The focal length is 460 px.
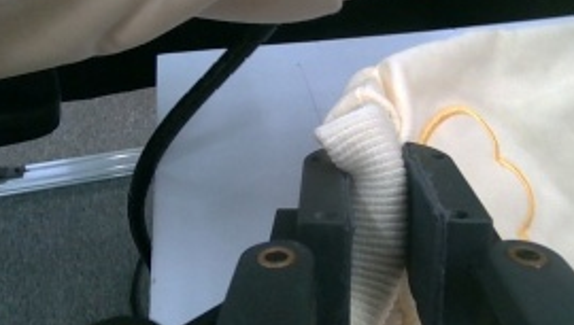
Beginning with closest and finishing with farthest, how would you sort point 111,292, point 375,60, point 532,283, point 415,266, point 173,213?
1. point 532,283
2. point 415,266
3. point 173,213
4. point 375,60
5. point 111,292

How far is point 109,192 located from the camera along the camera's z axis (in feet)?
3.706

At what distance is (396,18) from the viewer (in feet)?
1.362

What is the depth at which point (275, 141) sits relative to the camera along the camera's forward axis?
0.972 feet

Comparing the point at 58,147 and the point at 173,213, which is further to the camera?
the point at 58,147

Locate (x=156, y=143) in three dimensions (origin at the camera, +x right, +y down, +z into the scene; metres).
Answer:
(-0.075, -0.011, 0.279)

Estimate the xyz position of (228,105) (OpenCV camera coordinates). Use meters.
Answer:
(-0.039, -0.040, 0.323)

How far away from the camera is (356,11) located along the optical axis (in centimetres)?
41.1

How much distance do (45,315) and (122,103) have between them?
0.629 meters

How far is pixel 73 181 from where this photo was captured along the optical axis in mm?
1148

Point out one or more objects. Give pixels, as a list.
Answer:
- ribbed hem band [364, 221]

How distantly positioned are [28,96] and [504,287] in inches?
10.07

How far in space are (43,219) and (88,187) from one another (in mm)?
115

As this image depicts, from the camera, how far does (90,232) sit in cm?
105.4

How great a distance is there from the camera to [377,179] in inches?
3.64

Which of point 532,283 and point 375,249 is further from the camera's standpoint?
point 375,249

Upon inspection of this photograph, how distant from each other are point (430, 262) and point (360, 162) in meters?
0.025

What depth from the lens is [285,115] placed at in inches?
12.35
